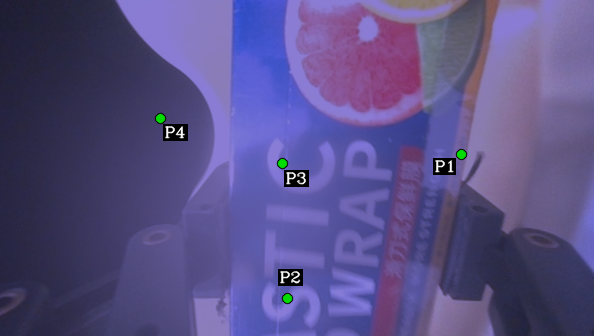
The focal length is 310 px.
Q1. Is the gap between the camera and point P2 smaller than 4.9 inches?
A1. yes

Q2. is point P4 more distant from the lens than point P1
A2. yes

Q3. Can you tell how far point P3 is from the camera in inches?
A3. 2.8 inches

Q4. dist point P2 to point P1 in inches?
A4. 2.1 inches

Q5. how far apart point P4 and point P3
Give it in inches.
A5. 6.2 inches

